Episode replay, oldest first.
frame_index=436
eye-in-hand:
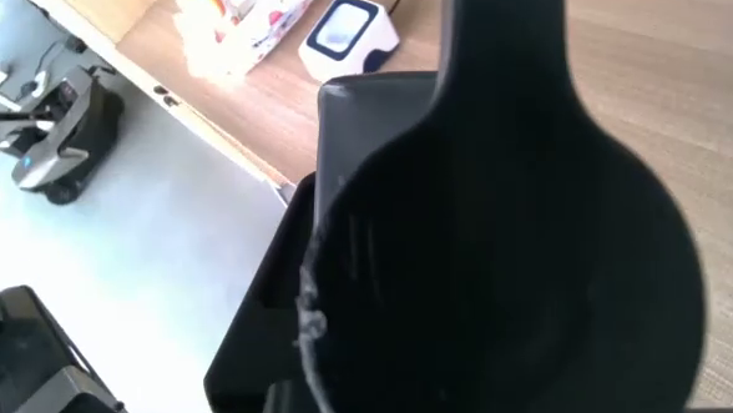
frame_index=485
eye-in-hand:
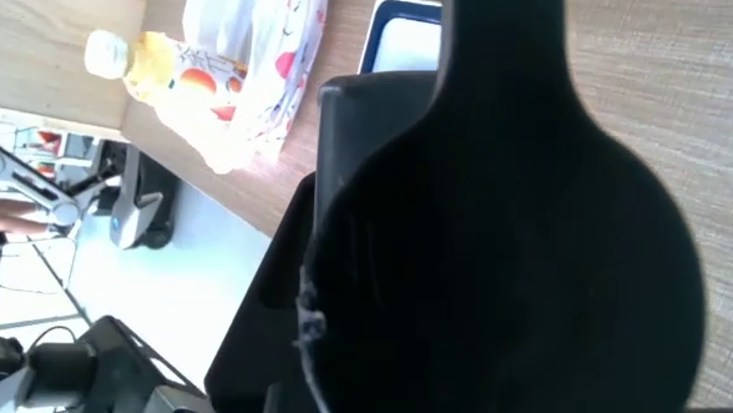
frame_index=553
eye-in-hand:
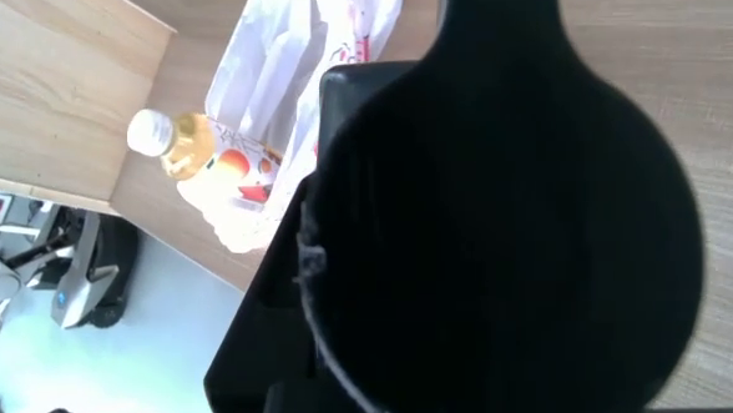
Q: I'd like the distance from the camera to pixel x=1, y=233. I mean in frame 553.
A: About 2399 mm
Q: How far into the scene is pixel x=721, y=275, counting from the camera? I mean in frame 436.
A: About 342 mm
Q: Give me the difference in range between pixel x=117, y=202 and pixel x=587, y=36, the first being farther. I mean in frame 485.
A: About 1586 mm
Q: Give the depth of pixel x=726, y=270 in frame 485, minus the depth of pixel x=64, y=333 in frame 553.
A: -1786 mm
